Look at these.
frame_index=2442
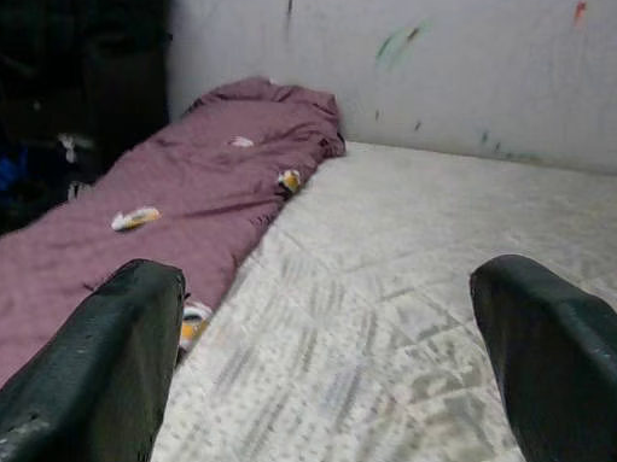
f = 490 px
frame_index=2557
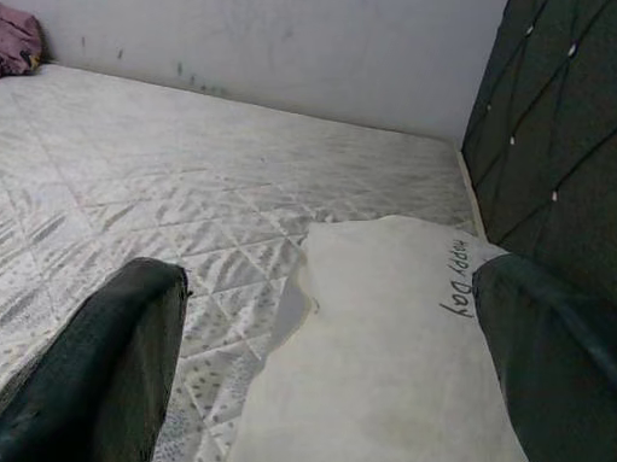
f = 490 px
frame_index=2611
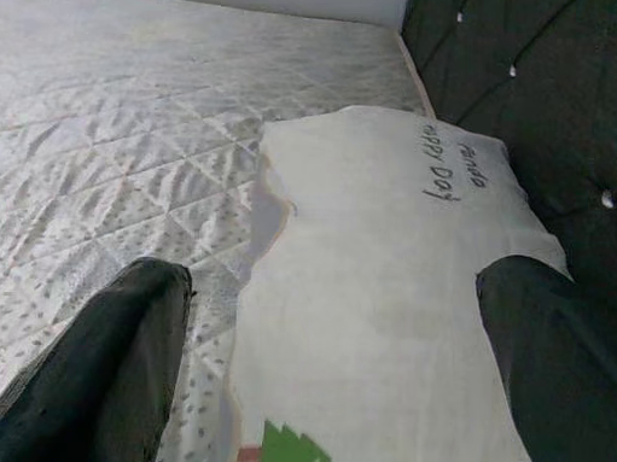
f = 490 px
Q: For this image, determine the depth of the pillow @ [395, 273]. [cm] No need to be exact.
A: 36 centimetres
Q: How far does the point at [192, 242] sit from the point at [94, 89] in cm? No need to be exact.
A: 42 centimetres
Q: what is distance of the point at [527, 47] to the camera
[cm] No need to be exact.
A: 62 centimetres
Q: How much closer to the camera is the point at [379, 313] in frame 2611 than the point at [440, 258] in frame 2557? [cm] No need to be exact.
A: 19 centimetres
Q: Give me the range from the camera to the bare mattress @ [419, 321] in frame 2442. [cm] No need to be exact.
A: 70 centimetres
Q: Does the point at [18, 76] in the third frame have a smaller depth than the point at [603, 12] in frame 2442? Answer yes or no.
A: yes
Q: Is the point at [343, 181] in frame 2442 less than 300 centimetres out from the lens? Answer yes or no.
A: yes
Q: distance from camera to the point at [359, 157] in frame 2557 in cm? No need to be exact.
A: 116 centimetres
